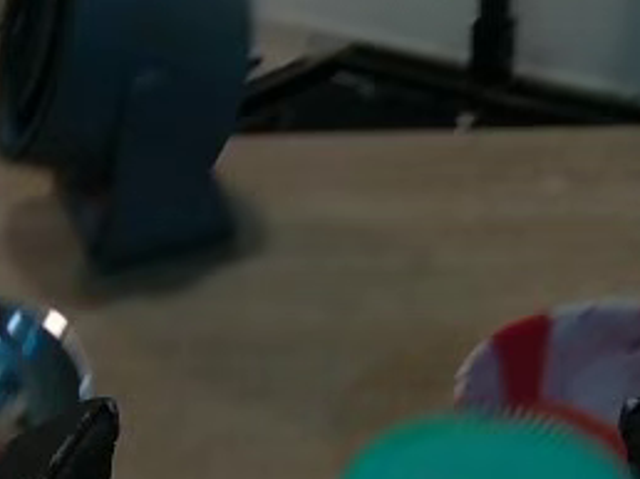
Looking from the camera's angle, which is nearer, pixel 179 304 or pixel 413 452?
pixel 413 452

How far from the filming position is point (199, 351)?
476 mm

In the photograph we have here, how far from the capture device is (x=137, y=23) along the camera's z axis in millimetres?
492

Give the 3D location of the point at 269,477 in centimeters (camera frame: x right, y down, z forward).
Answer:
(-2.1, 9.6, 39.6)

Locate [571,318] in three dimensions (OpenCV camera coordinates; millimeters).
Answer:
(96, 30, 380)

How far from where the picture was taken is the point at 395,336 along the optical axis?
0.48 metres

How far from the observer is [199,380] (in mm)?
456

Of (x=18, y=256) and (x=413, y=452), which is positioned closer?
(x=413, y=452)

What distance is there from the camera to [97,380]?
458 millimetres

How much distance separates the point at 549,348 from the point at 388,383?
0.299ft

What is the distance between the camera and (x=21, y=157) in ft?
1.72

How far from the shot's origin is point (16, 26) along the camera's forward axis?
55.2cm

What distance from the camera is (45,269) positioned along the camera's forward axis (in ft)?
1.80

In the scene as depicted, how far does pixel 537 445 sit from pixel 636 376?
303mm

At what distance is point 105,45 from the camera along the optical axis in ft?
1.59

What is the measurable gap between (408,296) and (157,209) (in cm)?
14.1

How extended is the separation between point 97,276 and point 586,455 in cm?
47.0

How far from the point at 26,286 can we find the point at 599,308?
307 millimetres

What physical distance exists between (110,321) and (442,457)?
0.42 meters

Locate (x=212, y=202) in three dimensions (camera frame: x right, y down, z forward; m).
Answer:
(-0.059, -0.020, 0.546)
